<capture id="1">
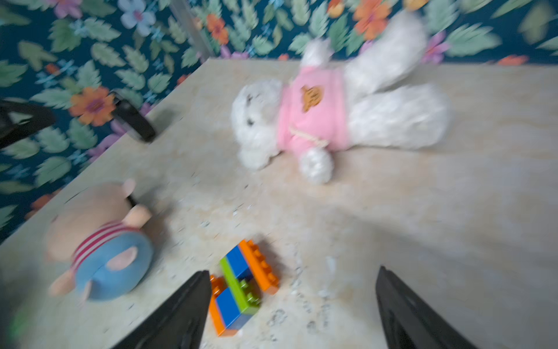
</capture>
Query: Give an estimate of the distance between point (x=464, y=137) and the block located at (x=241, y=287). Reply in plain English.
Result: Straight line: 13.3 inches.
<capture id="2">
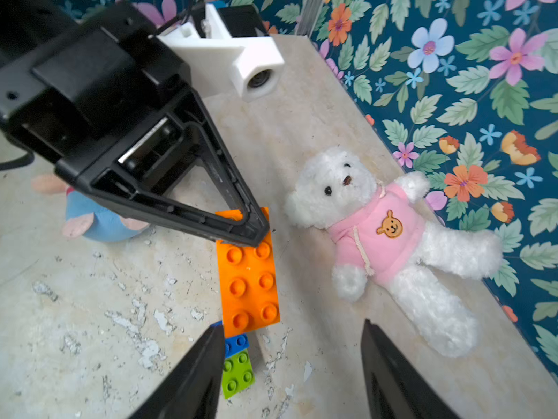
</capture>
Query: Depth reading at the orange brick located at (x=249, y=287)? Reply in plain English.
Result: The camera is 5.1 inches from the orange brick located at (x=249, y=287).
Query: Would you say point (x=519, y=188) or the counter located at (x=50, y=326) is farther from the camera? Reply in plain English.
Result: Point (x=519, y=188) is farther.
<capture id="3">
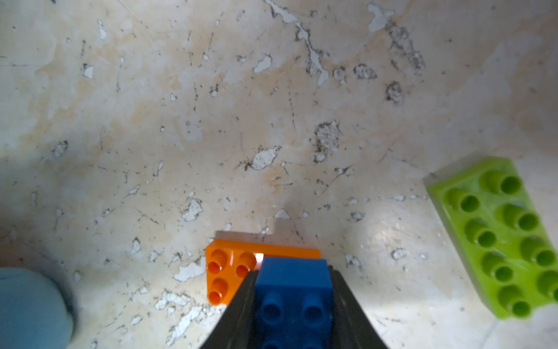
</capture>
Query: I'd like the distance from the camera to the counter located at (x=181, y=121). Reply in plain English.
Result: About 4.4 inches from the camera.
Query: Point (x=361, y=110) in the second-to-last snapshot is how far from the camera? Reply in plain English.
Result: I'd say 24.6 inches.
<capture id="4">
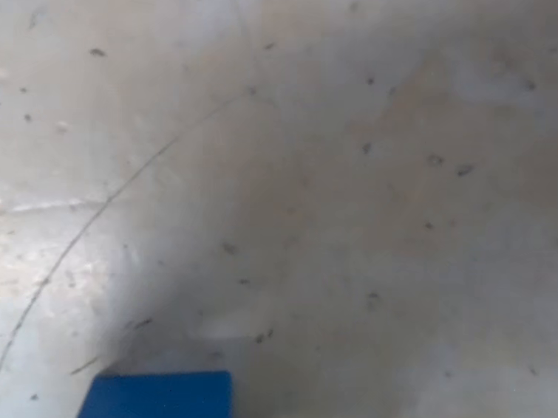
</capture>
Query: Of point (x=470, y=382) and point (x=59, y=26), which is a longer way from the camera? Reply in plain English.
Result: The more distant is point (x=470, y=382).
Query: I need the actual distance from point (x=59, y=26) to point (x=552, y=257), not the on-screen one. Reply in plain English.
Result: Around 4.0 inches.
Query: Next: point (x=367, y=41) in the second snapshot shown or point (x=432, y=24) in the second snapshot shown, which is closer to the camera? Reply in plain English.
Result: Pretty sure it's point (x=432, y=24) in the second snapshot shown.
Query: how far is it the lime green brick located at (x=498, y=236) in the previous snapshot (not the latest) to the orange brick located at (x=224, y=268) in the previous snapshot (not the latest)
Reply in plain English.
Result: Roughly 5.1 inches in a straight line.
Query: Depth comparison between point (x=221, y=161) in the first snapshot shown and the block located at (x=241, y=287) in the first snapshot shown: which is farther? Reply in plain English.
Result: Point (x=221, y=161) in the first snapshot shown is further away.
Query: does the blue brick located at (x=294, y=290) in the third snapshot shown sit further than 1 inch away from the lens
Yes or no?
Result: yes
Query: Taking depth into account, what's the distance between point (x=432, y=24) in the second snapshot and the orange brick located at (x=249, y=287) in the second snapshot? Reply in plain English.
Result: approx 23.1 inches
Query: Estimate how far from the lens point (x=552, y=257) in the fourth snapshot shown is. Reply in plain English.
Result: Depth: 4.3 inches.
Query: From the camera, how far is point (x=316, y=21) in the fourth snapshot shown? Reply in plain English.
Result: Close to 3.6 inches.
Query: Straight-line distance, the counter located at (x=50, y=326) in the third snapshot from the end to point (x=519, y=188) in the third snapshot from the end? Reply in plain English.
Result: Around 27.1 inches, point to point.
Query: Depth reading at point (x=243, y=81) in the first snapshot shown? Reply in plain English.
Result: About 21.2 inches.
